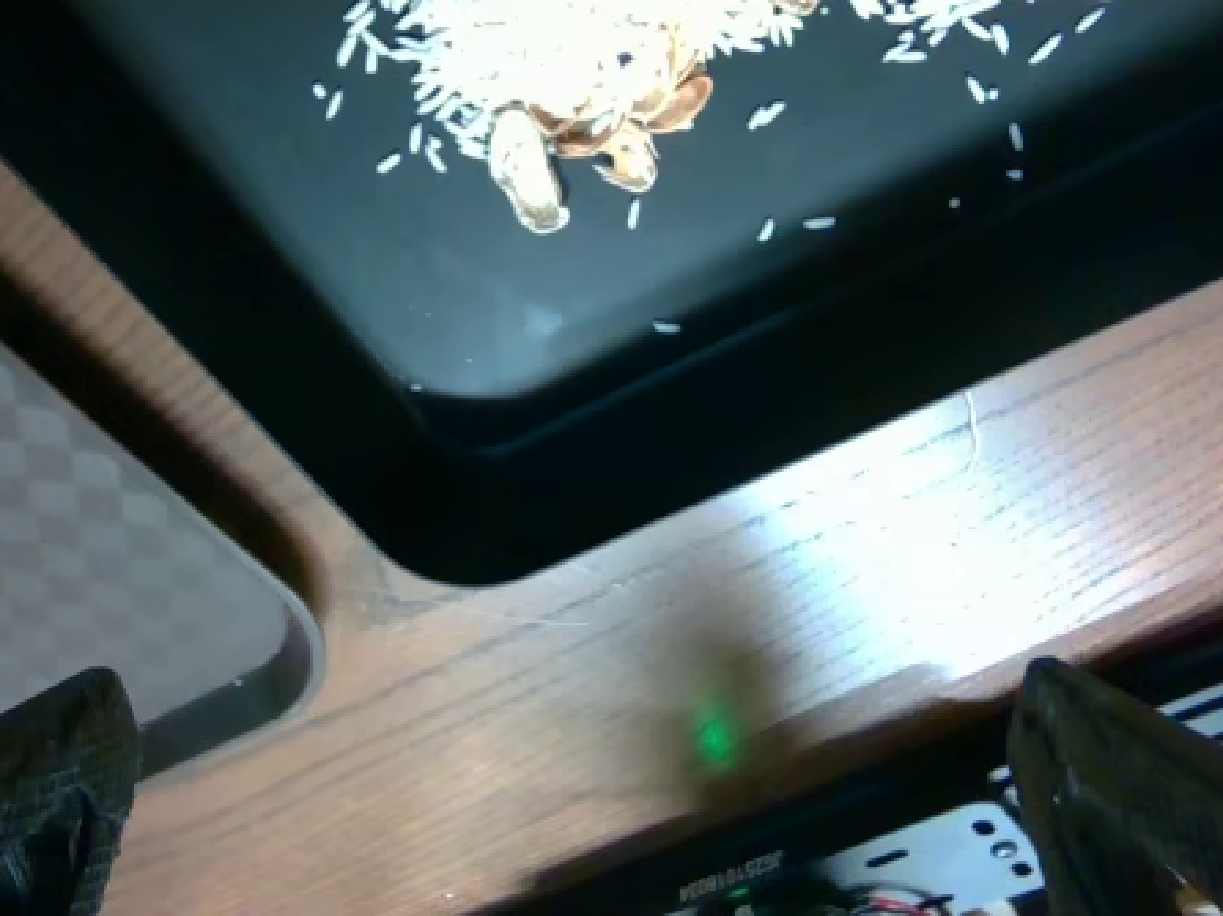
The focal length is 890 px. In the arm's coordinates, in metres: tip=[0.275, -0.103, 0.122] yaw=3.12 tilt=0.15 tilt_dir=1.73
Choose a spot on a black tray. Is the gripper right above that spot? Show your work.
Black tray: at (127, 47)
Where the gripper would land: (542, 257)
Gap right in the image ≈ -0.084 m
Gap up in the image ≈ 0.046 m
Image right, in the arm's axes = (cos(yaw), sin(yaw)) = (cos(3.12), sin(3.12)) = (-1.000, 0.022)
Image up, in the arm's axes = (-sin(yaw), cos(yaw)) = (-0.022, -1.000)
Move = gap right × image right + gap up × image up = -0.084 × (-1.000, 0.022) + 0.046 × (-0.022, -1.000) = (0.083, -0.048) m
Goal = tip + move = (0.275, -0.103) + (0.083, -0.048) = (0.358, -0.151) m
Distance to move = √(0.083² + (-0.048)²) = 0.096 m
Lined up (within 0.02 m)? 0.096 ≥ 0.02, so no
